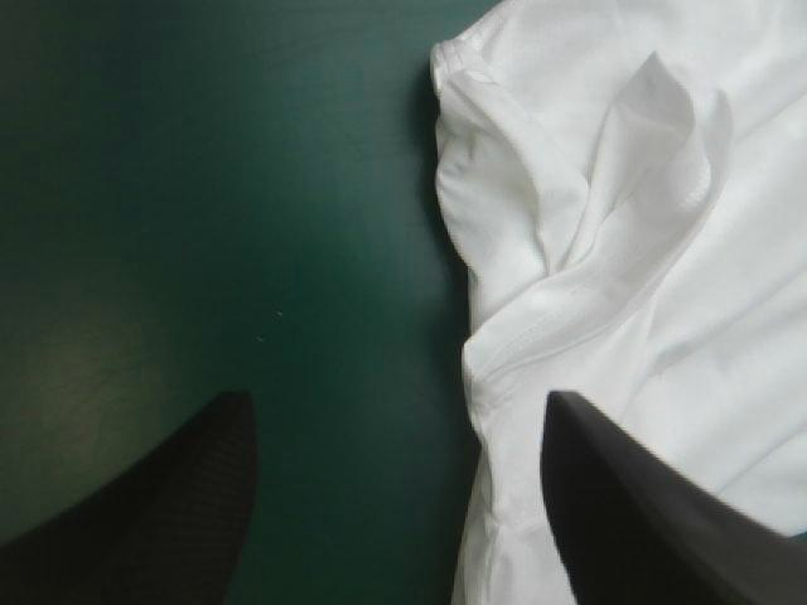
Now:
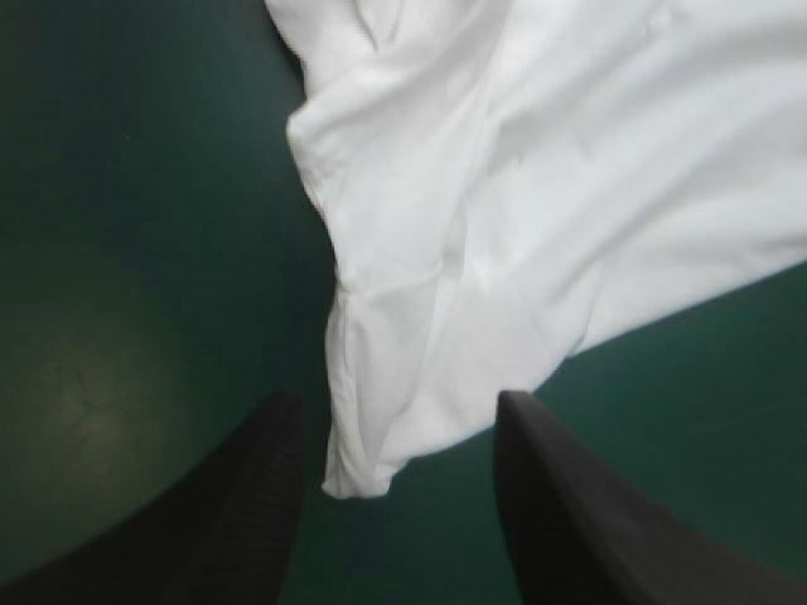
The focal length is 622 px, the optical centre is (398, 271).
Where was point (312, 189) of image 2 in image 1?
[477, 418]
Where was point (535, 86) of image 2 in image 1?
[689, 309]
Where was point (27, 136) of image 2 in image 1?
[178, 303]
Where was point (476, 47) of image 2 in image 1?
[642, 277]
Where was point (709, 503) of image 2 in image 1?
out of view
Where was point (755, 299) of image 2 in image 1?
out of view
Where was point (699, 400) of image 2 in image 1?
out of view
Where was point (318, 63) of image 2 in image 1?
[483, 275]
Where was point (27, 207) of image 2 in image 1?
[170, 373]
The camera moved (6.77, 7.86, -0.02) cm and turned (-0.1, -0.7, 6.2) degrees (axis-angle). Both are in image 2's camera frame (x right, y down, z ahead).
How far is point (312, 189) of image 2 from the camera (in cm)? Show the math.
Match in image 1: (477, 418)
Lens distortion: small
With the camera's turn undone = (477, 418) rotated by (0.1, 0.7, -6.2) degrees = (500, 407)
Parallax in y = 407 - 189 = 218 px
Pixels from centre = 407 - 271 = 136 px
Depth = (focal length × move down - pixels from centre × move ahead) / parallax = (622 × 7.86 - 136 × (-0.02)) / 218 = (4888.92 - (-2.72)) / 218 = 4891.64 / 218 = 22.4 cm
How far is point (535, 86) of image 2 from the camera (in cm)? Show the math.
Match in image 1: (689, 309)
Lens distortion: small
With the camera's turn undone = (689, 309) rotated by (0.1, 0.7, -6.2) degrees = (701, 276)
Parallax in y = 276 - 86 = 190 px
Pixels from centre = 276 - 271 = 5 px
Depth = (focal length × move down - pixels from centre × move ahead) / parallax = (622 × 7.86 - 5 × (-0.02)) / 190 = (4888.92 - (-0.1)) / 190 = 4889.02 / 190 = 25.7 cm
